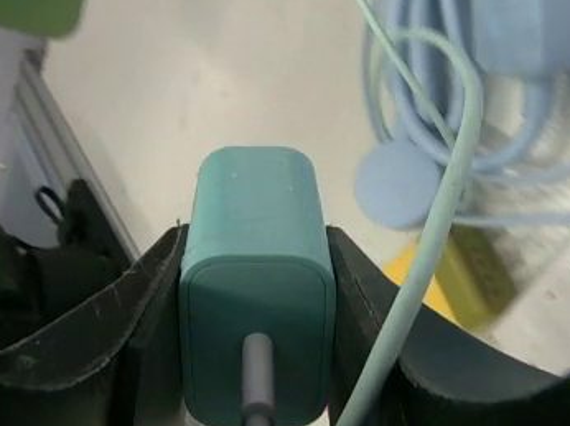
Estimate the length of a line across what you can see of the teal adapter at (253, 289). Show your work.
Physical size ≈ 2.7 cm
Endpoints: (180, 289), (333, 289)
Size in pixels = 333 − 180 = 153 px
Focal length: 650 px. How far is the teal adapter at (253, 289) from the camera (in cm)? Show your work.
Depth = focal length × physical size / size in pixels = 650 × 2.7 / 153 = 11.5 cm
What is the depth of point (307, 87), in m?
0.352
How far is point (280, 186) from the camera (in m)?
0.134
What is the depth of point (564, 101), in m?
0.241
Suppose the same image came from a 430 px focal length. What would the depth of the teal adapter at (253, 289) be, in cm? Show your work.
Depth = focal length × physical size / size in pixels = 430 × 2.7 / 153 = 7.6 cm
